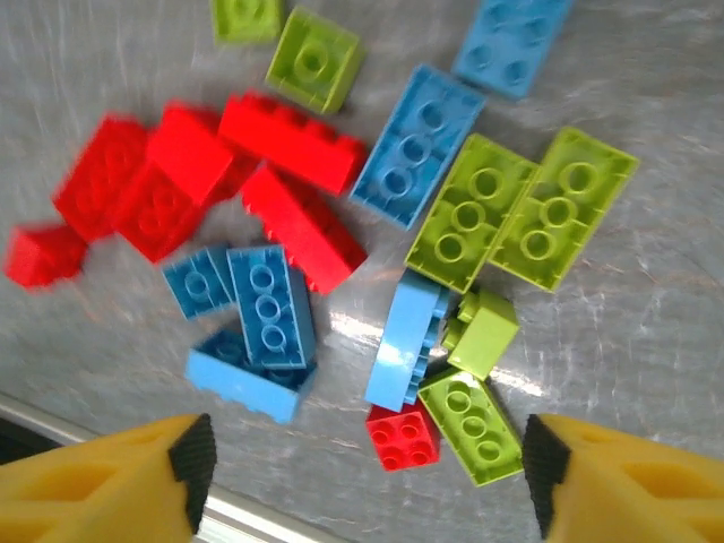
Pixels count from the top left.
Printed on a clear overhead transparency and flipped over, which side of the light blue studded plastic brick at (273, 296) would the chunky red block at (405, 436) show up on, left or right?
left
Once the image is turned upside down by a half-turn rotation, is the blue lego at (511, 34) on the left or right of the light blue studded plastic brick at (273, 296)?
left
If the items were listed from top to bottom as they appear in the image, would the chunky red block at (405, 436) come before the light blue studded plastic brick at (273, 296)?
no
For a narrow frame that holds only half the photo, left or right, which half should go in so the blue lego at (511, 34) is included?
right
